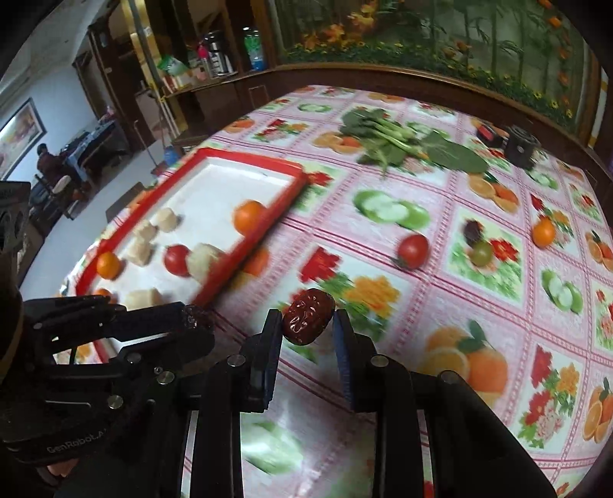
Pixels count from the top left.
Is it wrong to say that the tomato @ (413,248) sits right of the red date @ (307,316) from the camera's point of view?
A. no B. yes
A
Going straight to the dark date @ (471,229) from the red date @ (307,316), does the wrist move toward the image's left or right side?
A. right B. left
A
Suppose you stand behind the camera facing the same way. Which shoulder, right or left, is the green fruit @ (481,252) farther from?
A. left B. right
A
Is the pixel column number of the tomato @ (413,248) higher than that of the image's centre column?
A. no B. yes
B
